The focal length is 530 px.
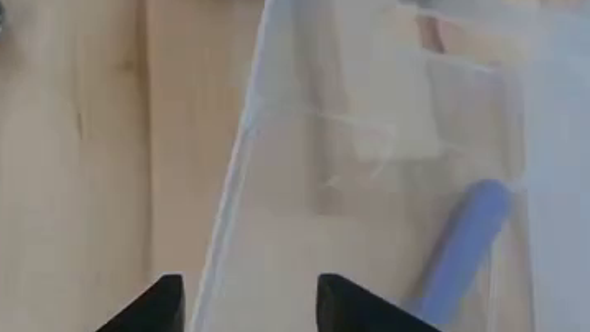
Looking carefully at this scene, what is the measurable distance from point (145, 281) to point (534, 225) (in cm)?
17.8

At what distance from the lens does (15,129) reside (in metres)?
0.219

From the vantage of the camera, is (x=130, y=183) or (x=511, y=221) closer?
(x=130, y=183)

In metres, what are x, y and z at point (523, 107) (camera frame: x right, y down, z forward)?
(0.111, -0.028, 0.286)

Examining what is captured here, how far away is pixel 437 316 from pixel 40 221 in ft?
0.564

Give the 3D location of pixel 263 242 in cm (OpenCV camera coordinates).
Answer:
(-1.4, 3.3, 22.8)

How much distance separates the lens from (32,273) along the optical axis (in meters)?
0.199

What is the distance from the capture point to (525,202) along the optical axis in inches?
10.46

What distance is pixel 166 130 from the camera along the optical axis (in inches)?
9.30

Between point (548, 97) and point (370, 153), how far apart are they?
0.331ft

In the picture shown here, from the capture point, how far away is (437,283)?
0.770 feet

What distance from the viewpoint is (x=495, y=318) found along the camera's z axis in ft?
0.791

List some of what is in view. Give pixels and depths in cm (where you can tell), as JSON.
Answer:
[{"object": "lavender-handled spoon", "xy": [459, 250], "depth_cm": 24.0}, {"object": "clear plastic tub", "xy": [393, 199]}]

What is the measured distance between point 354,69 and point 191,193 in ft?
0.336

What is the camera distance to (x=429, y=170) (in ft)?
0.854

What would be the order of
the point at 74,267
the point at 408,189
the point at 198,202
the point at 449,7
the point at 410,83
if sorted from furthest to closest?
the point at 449,7, the point at 410,83, the point at 408,189, the point at 198,202, the point at 74,267

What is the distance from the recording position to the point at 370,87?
26.9cm

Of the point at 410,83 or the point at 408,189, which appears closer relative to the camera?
the point at 408,189
